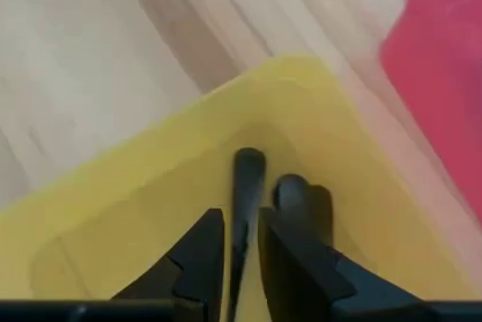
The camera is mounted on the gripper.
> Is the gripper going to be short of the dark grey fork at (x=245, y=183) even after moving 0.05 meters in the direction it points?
Yes
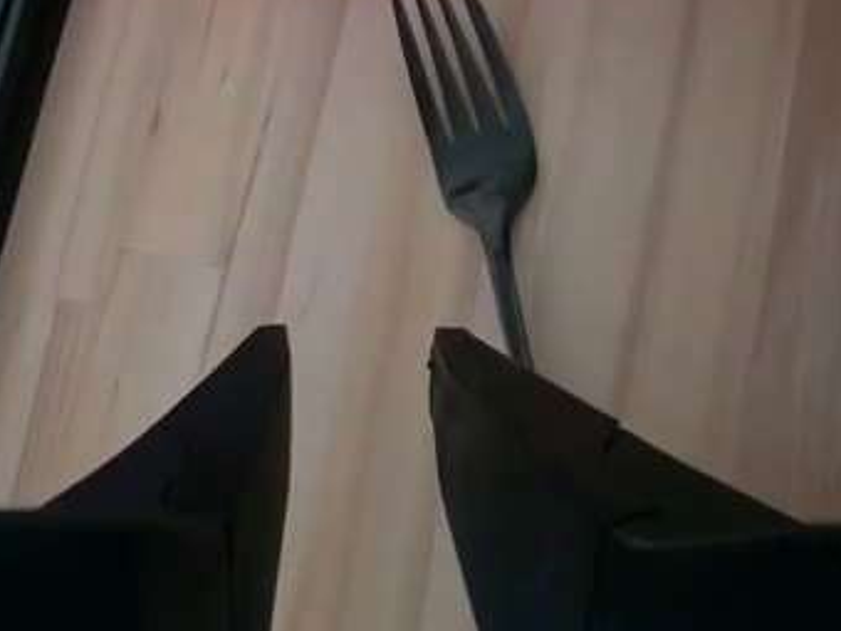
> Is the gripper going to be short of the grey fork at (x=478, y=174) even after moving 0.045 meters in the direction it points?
Yes
